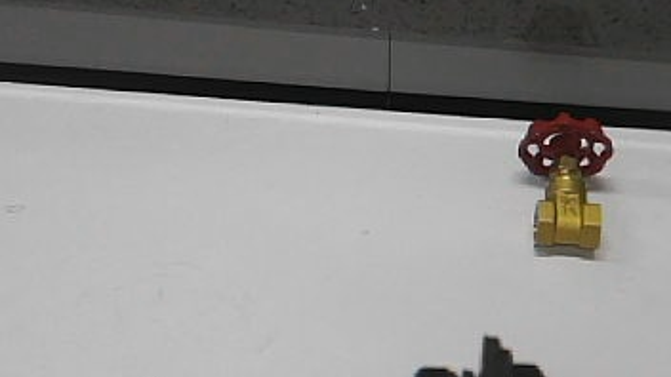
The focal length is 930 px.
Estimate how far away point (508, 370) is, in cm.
12.2
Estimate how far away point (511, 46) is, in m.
0.555
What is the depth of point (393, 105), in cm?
59.3
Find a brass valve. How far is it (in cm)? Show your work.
Location: (569, 149)
Opposite edges: (560, 245), (566, 114)
Apparent span = sqrt((566 - 560)**2 + (245 - 114)**2) = 131 px
Actual span ~ 7.4 cm
Depth = focal length * actual span / apparent span = 930 * 7.4 / 131 = 52.5 cm
